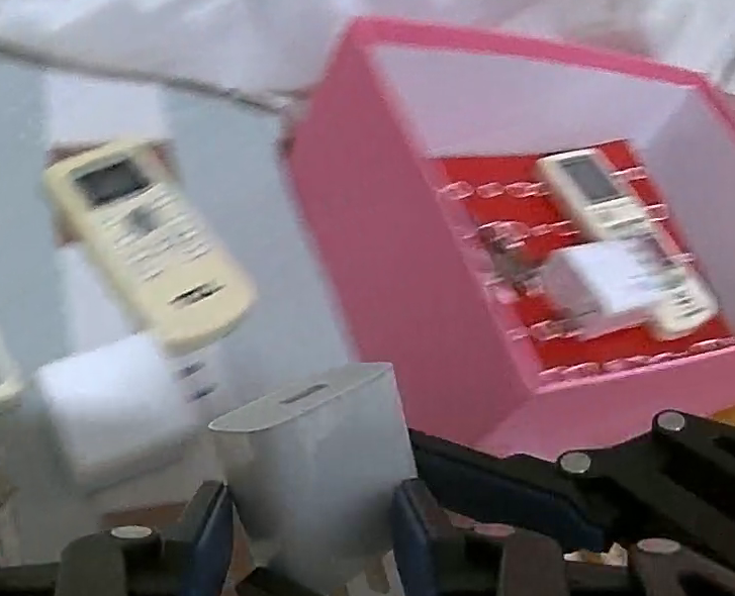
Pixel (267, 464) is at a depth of 14.1 cm.
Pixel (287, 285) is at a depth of 38.7 cm.
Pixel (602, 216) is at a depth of 45.5 cm.
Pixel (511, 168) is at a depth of 48.2 cm.
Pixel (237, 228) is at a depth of 39.6 cm.
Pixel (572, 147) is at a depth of 50.9 cm.
